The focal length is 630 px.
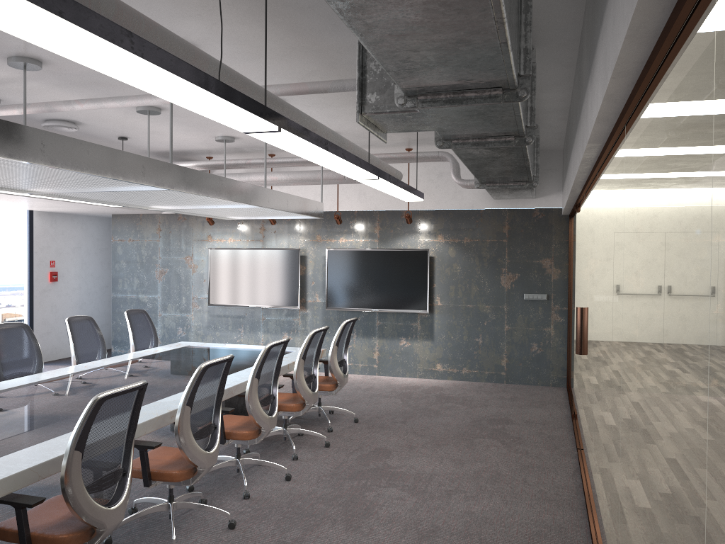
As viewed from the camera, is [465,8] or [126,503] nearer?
[465,8]

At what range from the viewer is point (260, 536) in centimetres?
405

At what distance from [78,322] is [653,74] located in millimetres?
6129

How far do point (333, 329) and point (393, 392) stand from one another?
1803 mm

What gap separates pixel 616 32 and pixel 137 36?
1587 millimetres

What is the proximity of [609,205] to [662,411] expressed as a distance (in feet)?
6.08

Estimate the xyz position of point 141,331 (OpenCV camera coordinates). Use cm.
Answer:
(-263, 71, 750)

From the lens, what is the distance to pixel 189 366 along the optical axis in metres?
6.04

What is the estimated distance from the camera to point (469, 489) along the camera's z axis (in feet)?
16.1

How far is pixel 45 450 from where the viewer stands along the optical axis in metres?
3.38

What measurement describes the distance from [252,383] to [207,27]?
2.56 metres

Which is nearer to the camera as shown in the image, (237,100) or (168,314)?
(237,100)

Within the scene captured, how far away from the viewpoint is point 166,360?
640 centimetres

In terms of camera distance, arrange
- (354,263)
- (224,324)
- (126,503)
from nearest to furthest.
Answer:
1. (126,503)
2. (354,263)
3. (224,324)

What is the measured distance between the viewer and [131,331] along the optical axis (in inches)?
288

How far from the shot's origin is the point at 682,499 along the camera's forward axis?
5.13ft

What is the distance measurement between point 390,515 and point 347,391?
4137 mm

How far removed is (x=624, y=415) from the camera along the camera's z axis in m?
2.69

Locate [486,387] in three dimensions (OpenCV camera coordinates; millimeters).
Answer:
(1757, 1627, 8878)

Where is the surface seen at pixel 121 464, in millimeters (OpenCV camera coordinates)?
(-1280, 1020, 3333)

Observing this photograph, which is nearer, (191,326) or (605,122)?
(605,122)

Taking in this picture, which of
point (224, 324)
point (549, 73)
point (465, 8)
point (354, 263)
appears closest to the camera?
point (465, 8)

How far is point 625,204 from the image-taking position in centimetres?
277
